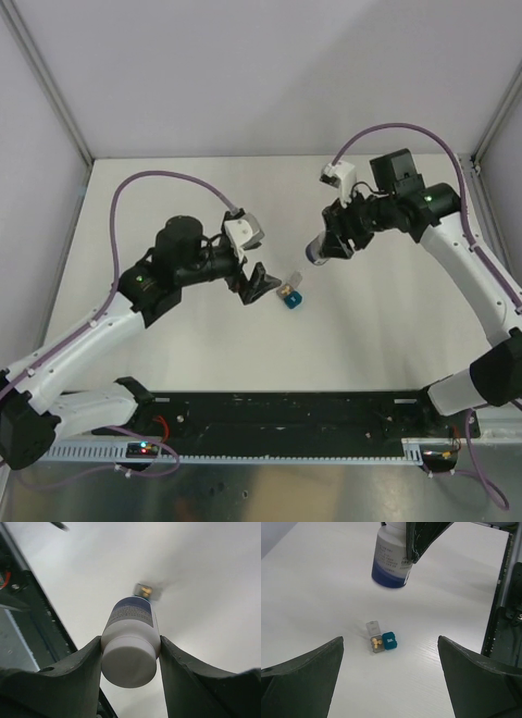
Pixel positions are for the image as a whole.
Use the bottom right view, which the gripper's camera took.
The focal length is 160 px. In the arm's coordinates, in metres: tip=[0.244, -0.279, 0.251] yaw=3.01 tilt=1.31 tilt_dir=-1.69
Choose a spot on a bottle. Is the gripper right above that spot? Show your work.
Bottle: at (391, 561)
Spot straight below the gripper: (396, 672)
Error right in the image ≈ 0.001 m
Error up in the image ≈ 0.090 m
Image right, in the arm's axes = (cos(yaw), sin(yaw)) = (cos(3.01), sin(3.01)) = (-0.991, 0.131)
Image up, in the arm's axes = (-sin(yaw), cos(yaw)) = (-0.131, -0.991)
Move = error right × image right + error up × image up = 0.001 × (-0.991, 0.131) + 0.090 × (-0.131, -0.991) = (-0.013, -0.089) m
Target = tip + move = (0.244, -0.279) + (-0.013, -0.089) = (0.231, -0.368) m
Length of the move = √((-0.013)² + (-0.089)²) = 0.090 m
Lined up (within 0.02 m)? 0.090 ≥ 0.02, so no
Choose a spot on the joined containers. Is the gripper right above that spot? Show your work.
Joined containers: at (382, 642)
Spot straight below the gripper: (396, 672)
Error right in the image ≈ -0.030 m
Error up in the image ≈ 0.067 m
Image right, in the arm's axes = (cos(yaw), sin(yaw)) = (cos(3.01), sin(3.01)) = (-0.991, 0.131)
Image up, in the arm's axes = (-sin(yaw), cos(yaw)) = (-0.131, -0.991)
Move = error right × image right + error up × image up = -0.030 × (-0.991, 0.131) + 0.067 × (-0.131, -0.991) = (0.021, -0.070) m
Target = tip + move = (0.244, -0.279) + (0.021, -0.070) = (0.265, -0.349) m
Length of the move = √(0.021² + (-0.070)²) = 0.073 m
Lined up (within 0.02 m)? 0.073 ≥ 0.02, so no
